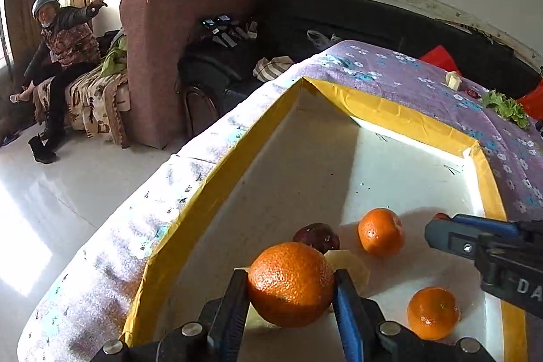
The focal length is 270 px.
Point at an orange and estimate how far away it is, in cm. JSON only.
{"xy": [290, 285], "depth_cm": 10.0}
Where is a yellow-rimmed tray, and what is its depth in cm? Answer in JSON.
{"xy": [385, 110], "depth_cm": 28.6}
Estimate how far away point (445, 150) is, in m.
0.285
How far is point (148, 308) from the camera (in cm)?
11.5
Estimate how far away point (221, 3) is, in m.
1.114
